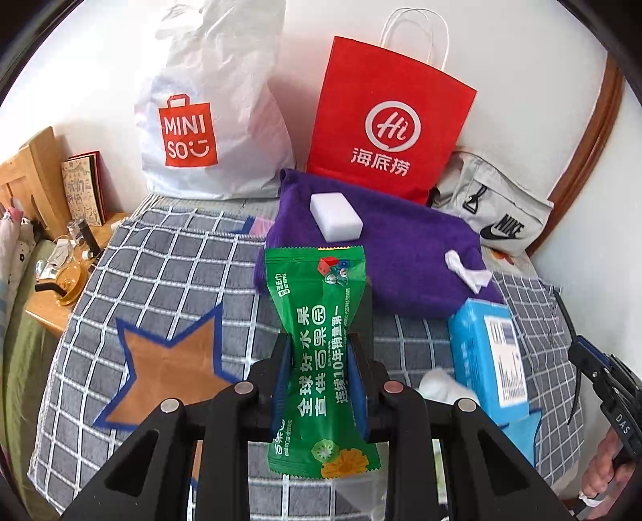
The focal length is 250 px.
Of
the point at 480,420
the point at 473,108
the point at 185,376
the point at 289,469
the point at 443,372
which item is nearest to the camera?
the point at 480,420

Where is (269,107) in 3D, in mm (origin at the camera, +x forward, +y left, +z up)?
(259, 61, 221)

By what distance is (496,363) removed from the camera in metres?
0.21

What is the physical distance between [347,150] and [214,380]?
0.36 meters

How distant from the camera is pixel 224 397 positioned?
0.222ft

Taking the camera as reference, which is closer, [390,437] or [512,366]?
[390,437]

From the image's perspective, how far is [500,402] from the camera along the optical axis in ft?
0.60

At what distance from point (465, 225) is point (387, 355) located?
313mm

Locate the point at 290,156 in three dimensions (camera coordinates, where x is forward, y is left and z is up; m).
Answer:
(0.360, 0.042, 0.195)

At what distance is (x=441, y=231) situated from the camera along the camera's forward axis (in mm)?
415

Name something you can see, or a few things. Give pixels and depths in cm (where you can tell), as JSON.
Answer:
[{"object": "purple towel", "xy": [401, 249], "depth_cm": 36.7}, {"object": "orange star", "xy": [168, 368], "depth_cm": 19.9}, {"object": "red paper bag", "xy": [384, 120], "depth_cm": 29.7}, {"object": "wooden bedside stand", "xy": [52, 304]}, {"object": "crumpled white tissue", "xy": [467, 273], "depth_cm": 34.6}, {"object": "checked bed cover", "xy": [160, 273], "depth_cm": 26.0}]

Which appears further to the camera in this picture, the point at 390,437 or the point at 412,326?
the point at 412,326

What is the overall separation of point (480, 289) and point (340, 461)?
35.6cm

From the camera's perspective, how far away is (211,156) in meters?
0.27

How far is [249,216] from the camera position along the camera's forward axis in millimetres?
343

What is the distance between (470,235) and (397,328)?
258 mm

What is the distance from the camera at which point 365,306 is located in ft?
0.72

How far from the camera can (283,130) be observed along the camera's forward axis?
1.022ft
